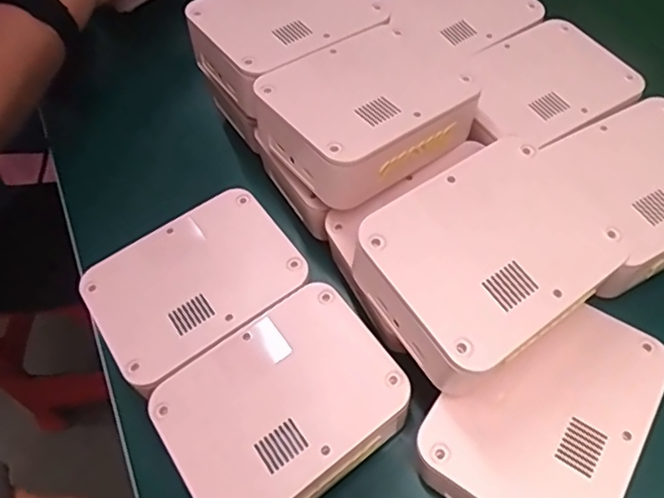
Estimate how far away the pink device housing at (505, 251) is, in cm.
32.4
